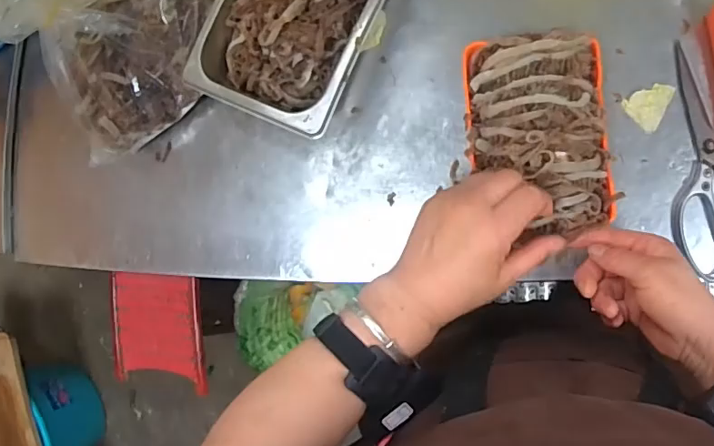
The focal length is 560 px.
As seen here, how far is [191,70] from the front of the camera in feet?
1.615

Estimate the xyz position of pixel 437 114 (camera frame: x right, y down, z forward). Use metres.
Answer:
(0.070, -0.096, 0.491)

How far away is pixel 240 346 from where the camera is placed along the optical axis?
3.486 ft

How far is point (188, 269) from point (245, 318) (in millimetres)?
502

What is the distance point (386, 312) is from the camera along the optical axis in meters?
0.384

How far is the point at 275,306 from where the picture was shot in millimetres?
1173

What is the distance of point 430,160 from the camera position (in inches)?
19.49

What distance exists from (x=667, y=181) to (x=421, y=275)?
24.5cm

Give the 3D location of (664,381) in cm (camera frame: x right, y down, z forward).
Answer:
(22.3, 12.5, 36.3)

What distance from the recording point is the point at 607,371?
0.377 metres

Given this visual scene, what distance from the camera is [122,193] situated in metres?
0.570

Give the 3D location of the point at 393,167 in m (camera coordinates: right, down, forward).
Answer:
(0.033, -0.050, 0.506)

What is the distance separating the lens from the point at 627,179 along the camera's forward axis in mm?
453

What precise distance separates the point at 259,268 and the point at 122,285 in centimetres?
76.2

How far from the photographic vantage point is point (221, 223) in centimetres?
55.1
